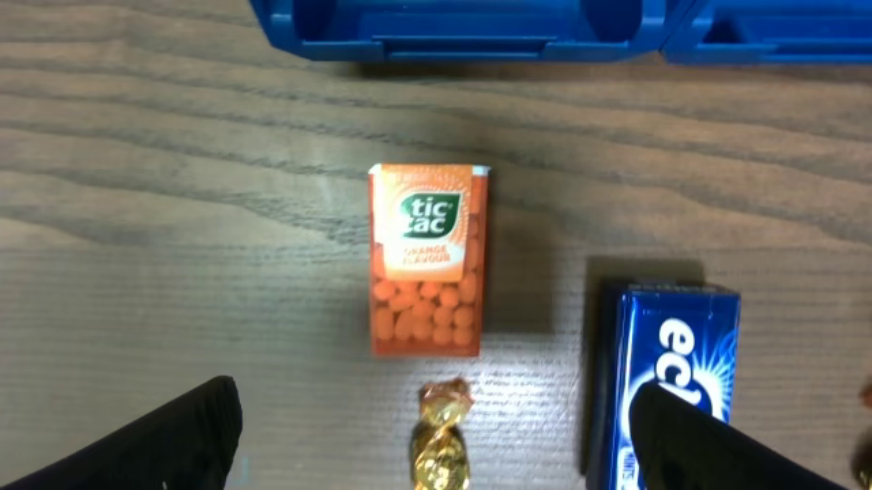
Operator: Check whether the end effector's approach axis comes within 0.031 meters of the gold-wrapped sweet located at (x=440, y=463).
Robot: No.
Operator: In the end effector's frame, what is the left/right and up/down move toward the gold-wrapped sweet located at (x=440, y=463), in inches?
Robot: The gripper should go 0.1 inches to the right and 2.5 inches down.
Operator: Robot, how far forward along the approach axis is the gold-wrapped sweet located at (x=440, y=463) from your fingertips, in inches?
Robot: I'd say 1.3 inches.
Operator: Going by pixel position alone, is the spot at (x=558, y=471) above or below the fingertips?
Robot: In the image, the spot at (x=558, y=471) is below the fingertips.
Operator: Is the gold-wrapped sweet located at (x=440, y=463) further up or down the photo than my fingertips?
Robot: The gold-wrapped sweet located at (x=440, y=463) is further down in the photo.
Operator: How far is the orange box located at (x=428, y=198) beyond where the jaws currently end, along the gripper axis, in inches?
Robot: 2.5 inches from the fingertips.
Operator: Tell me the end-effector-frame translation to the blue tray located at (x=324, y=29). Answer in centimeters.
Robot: The fingertips will meet the blue tray located at (x=324, y=29) after a gripper-frame move of 3.4 centimeters to the left, 7.4 centimeters up and 6.7 centimeters forward.
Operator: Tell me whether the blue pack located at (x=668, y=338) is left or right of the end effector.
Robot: Right!
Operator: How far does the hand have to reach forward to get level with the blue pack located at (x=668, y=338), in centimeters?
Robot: About 4.3 centimeters.
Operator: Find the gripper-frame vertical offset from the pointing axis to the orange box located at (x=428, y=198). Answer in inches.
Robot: The TCP, moving up or down in the gripper's own frame to center on the orange box located at (x=428, y=198), needs to go 1.0 inches up.
